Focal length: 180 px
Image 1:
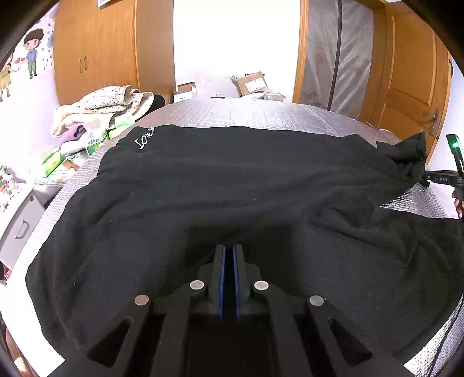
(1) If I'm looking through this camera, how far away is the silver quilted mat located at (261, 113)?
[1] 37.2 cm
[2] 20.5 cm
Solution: 1
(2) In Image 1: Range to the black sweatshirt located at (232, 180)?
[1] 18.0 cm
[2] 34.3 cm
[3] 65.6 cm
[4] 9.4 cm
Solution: 1
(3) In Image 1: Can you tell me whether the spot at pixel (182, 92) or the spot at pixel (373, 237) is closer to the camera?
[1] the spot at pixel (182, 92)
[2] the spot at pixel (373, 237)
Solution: 2
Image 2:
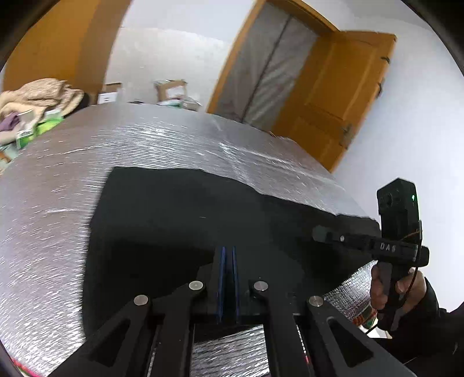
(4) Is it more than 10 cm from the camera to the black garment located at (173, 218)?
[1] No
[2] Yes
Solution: 2
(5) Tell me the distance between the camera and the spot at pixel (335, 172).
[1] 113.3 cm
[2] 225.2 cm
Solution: 1
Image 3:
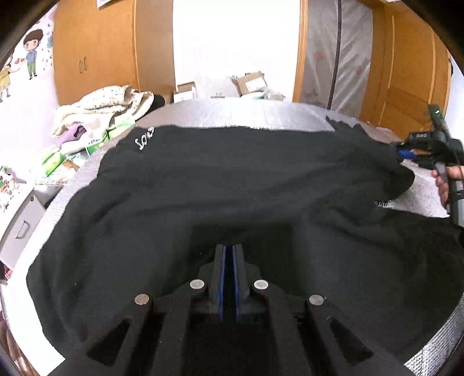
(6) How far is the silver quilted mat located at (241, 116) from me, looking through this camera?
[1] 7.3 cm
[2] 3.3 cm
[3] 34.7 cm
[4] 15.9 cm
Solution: 3
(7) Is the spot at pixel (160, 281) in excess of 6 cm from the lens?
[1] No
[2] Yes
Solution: 2
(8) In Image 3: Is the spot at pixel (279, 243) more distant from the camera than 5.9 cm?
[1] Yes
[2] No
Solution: 1
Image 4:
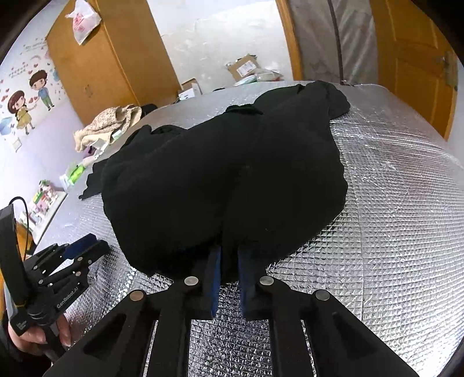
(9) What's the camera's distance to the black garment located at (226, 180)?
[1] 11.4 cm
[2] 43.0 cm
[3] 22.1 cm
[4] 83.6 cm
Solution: 1
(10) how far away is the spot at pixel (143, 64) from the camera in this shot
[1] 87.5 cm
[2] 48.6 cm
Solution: 1
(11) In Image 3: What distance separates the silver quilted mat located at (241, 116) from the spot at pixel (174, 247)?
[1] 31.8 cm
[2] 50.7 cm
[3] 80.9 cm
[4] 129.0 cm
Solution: 1
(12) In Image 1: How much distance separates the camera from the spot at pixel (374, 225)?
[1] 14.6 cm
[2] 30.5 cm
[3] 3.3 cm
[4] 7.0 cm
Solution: 1
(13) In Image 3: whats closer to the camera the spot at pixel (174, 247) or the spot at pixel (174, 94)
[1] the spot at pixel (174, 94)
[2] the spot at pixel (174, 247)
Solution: 2
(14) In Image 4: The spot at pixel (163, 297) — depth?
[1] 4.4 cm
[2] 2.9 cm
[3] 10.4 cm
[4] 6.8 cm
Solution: 4
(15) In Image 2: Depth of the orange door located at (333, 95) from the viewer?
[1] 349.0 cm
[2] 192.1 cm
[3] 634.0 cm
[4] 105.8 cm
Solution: 4
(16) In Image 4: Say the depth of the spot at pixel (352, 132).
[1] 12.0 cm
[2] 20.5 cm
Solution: 2
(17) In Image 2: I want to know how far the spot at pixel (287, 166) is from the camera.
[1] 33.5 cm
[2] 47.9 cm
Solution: 2
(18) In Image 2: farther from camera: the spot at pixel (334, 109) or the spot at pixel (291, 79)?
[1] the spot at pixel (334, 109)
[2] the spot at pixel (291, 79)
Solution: 2
